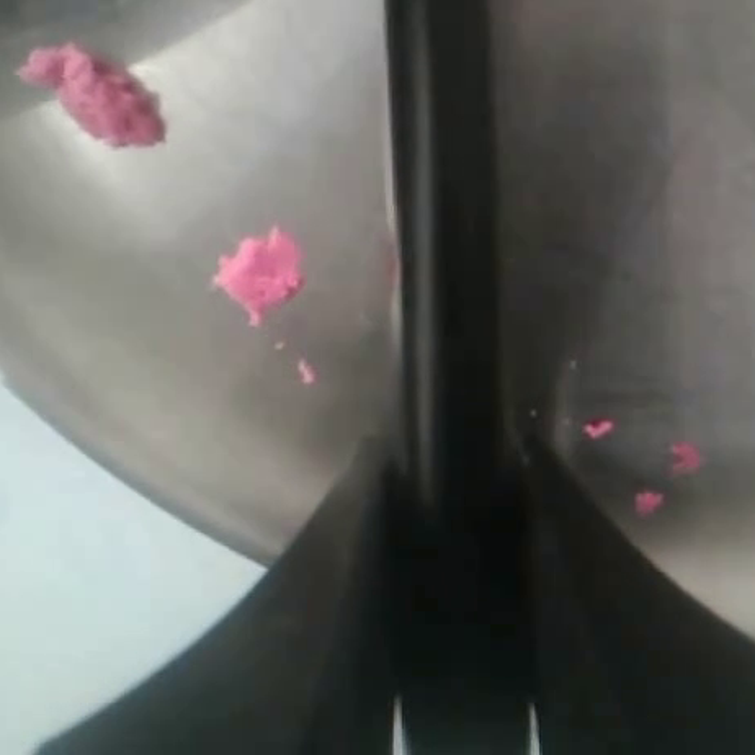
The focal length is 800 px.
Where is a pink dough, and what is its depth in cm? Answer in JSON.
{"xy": [105, 100], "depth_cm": 12.3}
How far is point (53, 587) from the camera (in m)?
0.151
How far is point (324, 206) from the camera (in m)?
0.120
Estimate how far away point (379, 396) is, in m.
0.126
